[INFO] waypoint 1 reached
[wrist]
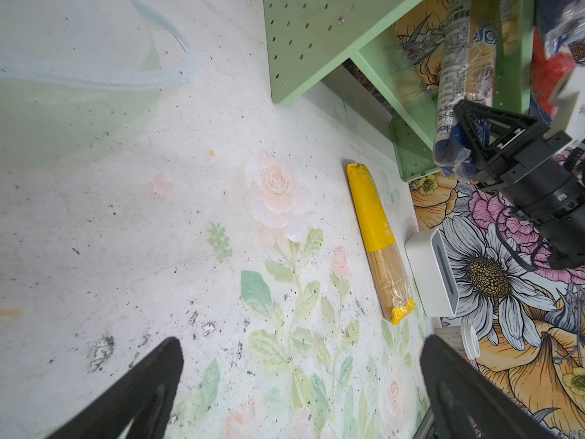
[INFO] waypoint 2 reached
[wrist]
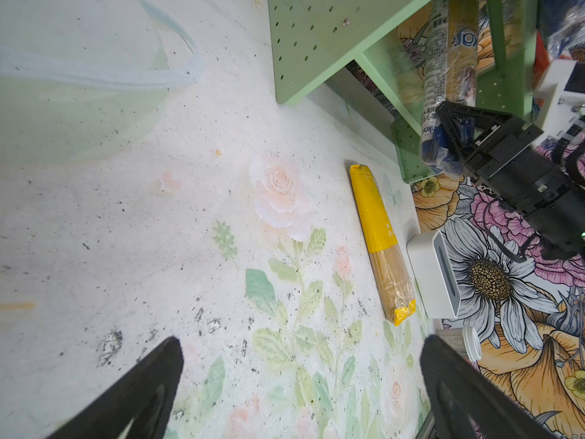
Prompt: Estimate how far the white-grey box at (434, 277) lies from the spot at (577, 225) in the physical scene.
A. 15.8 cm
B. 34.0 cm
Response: B. 34.0 cm

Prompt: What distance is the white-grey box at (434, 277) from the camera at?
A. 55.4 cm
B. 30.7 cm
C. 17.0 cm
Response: A. 55.4 cm

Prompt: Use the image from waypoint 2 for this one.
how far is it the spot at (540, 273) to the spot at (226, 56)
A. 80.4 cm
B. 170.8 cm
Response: A. 80.4 cm

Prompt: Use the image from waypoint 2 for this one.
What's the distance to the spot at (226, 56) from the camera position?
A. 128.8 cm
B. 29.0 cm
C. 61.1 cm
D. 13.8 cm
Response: B. 29.0 cm

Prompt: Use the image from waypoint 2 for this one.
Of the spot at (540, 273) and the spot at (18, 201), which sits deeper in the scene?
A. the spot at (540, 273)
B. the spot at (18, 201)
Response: A. the spot at (540, 273)

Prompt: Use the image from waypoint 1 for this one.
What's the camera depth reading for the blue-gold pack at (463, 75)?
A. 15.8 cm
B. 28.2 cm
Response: B. 28.2 cm

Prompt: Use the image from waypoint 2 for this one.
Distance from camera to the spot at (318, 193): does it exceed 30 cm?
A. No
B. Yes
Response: B. Yes

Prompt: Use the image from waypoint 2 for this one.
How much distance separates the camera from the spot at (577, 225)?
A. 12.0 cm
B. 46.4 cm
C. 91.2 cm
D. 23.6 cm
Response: D. 23.6 cm

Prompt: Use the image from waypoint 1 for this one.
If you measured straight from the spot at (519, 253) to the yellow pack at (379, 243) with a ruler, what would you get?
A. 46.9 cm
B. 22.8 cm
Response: A. 46.9 cm

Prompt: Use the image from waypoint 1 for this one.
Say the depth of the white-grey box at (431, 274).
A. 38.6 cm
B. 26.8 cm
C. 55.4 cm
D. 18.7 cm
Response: C. 55.4 cm

